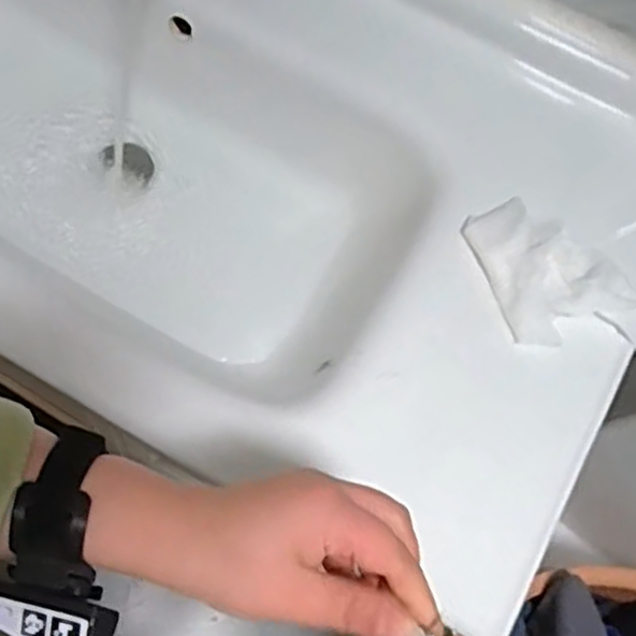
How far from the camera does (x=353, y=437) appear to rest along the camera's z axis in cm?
55.9

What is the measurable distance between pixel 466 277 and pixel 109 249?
336mm

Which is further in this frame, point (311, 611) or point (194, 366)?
point (194, 366)

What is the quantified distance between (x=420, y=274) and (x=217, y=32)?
0.305m

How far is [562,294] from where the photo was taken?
0.605 meters

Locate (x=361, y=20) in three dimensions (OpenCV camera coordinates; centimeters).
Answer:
(3.2, -26.4, 68.7)

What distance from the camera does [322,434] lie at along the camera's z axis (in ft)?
1.826

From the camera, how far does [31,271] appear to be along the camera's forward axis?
57.8 cm

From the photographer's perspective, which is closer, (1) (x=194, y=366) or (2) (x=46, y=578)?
(2) (x=46, y=578)

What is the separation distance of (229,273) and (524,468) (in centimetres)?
32.1

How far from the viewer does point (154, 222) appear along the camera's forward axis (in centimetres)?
72.1

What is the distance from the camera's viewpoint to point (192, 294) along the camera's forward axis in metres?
0.714

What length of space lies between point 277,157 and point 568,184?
279mm

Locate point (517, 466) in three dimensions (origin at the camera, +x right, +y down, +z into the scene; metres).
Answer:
(0.137, 0.109, 0.564)

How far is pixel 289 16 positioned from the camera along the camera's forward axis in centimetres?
69.0

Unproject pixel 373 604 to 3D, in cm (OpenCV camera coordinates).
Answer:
(2.1, 12.5, 32.6)

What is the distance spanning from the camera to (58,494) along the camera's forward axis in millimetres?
319

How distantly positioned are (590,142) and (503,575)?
405 mm

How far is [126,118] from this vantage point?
2.384 ft

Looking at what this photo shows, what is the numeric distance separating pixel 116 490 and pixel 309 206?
0.451m
